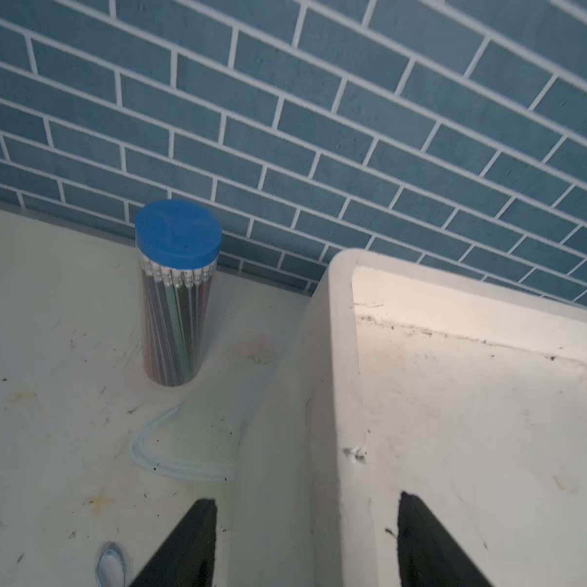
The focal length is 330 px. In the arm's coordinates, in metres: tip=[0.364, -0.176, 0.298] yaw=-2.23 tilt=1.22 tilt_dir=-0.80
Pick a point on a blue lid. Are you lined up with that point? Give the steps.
Blue lid: pixel (178, 233)
Going straight down, the gripper lands at: (190, 585)
Gap right in the image ≈ -0.076 m
Gap up in the image ≈ 0.196 m
Image right, in the arm's axes = (cos(yaw), sin(yaw)) = (cos(-2.23), sin(-2.23)) = (-0.612, -0.790)
Image up, in the arm's axes = (-sin(yaw), cos(yaw)) = (0.790, -0.612)
Move = gap right × image right + gap up × image up = -0.076 × (-0.612, -0.790) + 0.196 × (0.790, -0.612) = (0.201, -0.060) m
New position = tip + move = (0.364, -0.176) + (0.201, -0.060) = (0.565, -0.236) m
Distance to move = √(0.201² + (-0.060)²) = 0.210 m
Lined up (within 0.02 m)? 0.210 ≥ 0.02, so no
